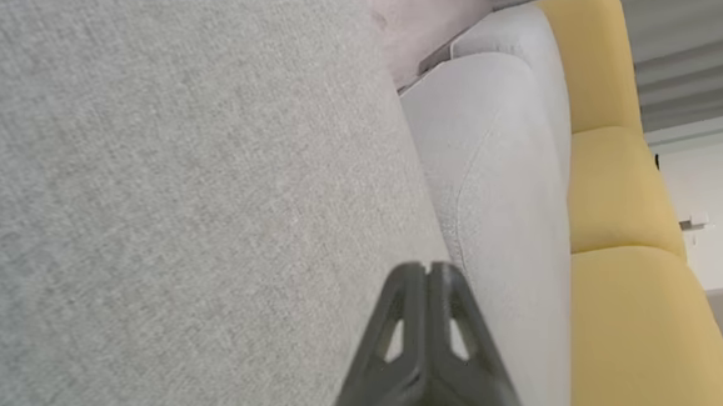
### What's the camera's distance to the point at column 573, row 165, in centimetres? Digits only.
231.7

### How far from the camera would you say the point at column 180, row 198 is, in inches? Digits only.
6.7

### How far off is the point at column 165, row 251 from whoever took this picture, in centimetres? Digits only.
16.2

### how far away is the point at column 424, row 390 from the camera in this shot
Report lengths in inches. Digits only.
3.0

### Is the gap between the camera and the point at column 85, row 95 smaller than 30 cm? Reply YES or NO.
YES.

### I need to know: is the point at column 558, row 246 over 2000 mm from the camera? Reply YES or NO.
NO.

